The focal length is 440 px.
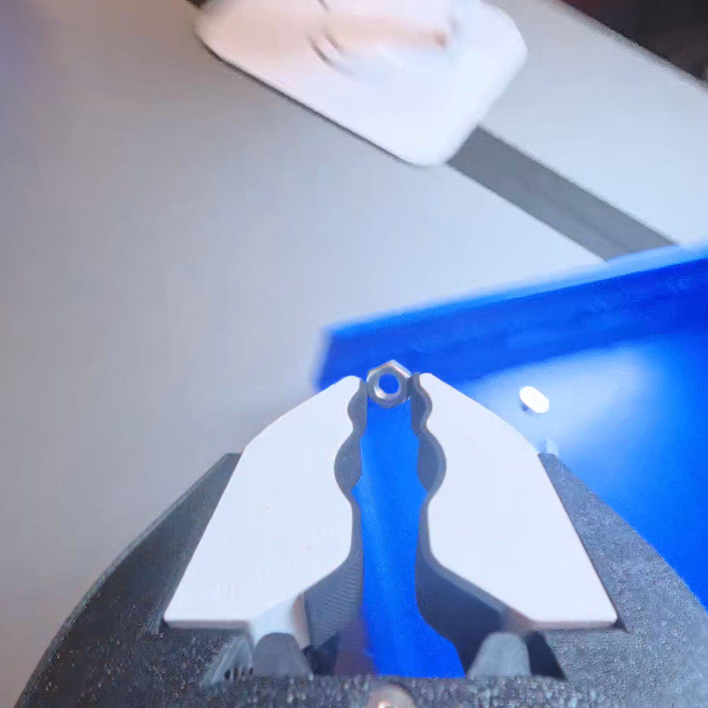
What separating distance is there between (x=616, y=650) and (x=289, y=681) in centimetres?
4.4

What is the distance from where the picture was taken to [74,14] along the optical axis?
41.4 centimetres

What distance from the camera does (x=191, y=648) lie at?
0.057 m

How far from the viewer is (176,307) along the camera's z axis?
0.314m

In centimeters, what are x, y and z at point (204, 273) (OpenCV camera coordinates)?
(-10.1, -5.1, 32.3)

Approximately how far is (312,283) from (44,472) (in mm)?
205

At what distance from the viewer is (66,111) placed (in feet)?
1.240

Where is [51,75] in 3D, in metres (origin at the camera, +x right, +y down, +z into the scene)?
(-0.229, -0.208, 0.391)

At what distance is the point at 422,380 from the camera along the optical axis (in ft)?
0.398

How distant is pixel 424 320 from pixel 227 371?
154mm

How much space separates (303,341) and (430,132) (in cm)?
19.3

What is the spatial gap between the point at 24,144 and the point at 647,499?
1.649 feet

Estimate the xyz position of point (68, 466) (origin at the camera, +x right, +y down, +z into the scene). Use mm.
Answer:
(-174, 72, 278)

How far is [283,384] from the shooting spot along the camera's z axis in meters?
0.291

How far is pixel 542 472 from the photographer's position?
84 millimetres

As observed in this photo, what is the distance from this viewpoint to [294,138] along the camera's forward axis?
0.363 metres

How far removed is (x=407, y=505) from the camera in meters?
0.257
